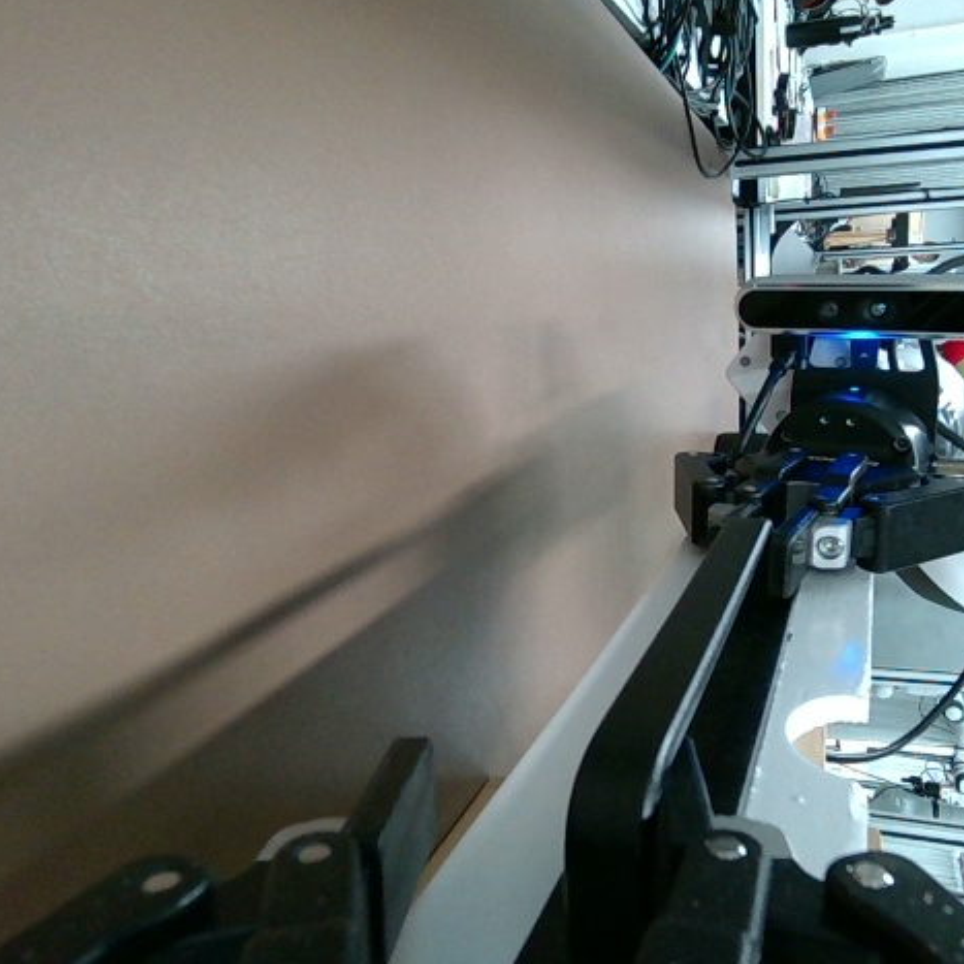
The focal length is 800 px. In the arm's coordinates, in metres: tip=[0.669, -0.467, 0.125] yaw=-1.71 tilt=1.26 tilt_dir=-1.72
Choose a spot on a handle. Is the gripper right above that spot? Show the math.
Handle: at (643, 781)
Where the gripper would land: (72, 714)
Gap right in the image ≈ -0.028 m (measured parallel to the ground, though from here the point appears right of the landing spot)
Gap up in the image ≈ 0.016 m (measured parallel to the ground, though from here the point appears below the landing spot)
Image right, in the arm's axes = (cos(yaw), sin(yaw)) = (cos(-1.71), sin(-1.71)) = (-0.139, -0.990)
Image up, in the arm's axes = (-sin(yaw), cos(yaw)) = (0.990, -0.139)
Move = gap right × image right + gap up × image up = -0.028 × (-0.139, -0.990) + 0.016 × (0.990, -0.139) = (0.020, 0.025) m
New position = tip + move = (0.669, -0.467) + (0.020, 0.025) = (0.689, -0.442) m
Distance to move = √(0.020² + 0.025²) = 0.032 m
Lined up (within 0.02 m)? 0.032 ≥ 0.02, so no
